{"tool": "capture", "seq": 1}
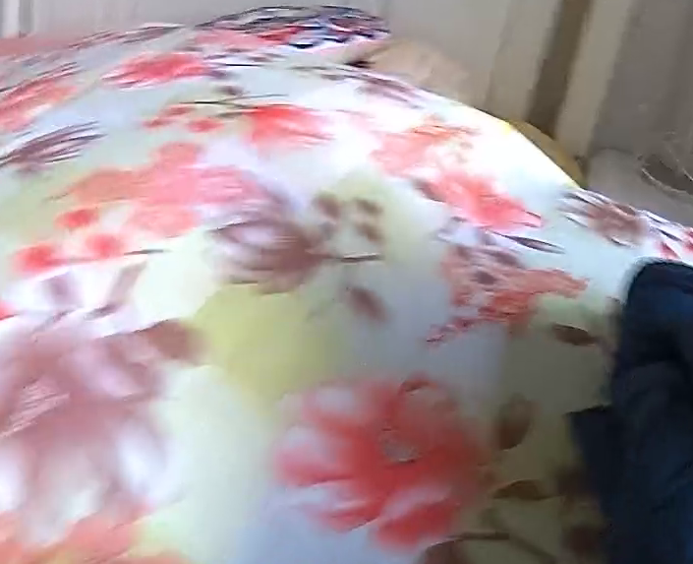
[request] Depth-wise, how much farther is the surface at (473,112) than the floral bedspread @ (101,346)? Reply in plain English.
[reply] About 0.283 m.
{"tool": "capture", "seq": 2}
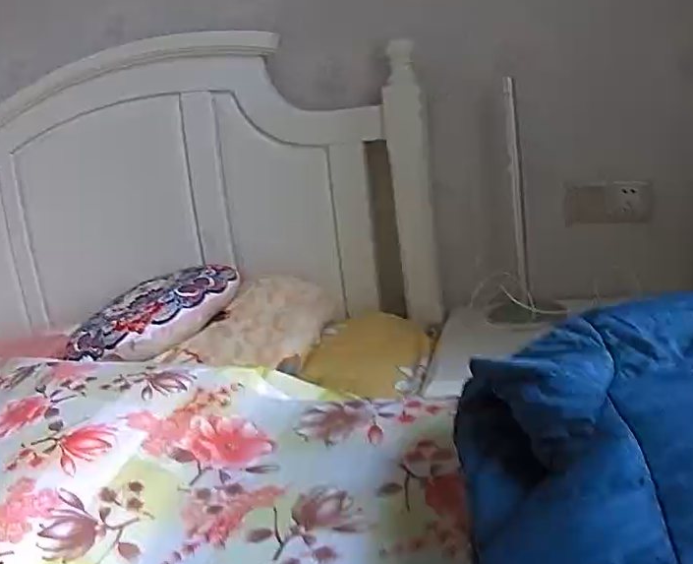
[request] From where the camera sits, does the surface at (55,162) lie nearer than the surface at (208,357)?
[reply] No.
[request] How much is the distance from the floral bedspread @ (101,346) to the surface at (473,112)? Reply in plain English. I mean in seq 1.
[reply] That's roughly 0.363 m.
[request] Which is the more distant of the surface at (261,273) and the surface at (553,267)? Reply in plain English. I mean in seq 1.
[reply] My answer is the surface at (553,267).
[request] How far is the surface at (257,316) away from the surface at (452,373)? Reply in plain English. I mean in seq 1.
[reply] Best guess: 0.081 m.
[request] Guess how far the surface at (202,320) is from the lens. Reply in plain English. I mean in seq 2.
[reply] Estimated at 1.059 m.
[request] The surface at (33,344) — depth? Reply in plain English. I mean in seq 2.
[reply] Maybe 1.292 m.
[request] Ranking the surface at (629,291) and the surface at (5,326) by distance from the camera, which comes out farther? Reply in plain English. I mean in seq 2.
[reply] The surface at (5,326) sits farther back.
